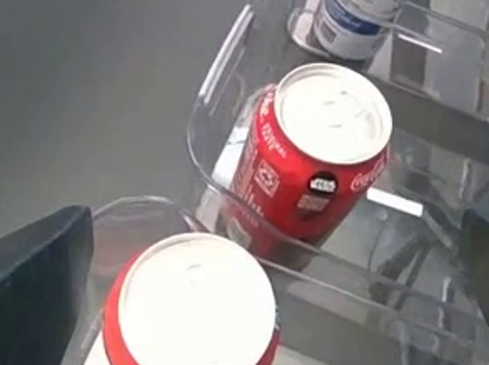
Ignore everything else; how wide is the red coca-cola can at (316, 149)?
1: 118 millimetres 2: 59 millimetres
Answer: 2
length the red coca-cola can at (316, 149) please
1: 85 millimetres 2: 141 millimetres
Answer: 1
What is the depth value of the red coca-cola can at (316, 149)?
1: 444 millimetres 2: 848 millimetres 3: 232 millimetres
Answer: 3
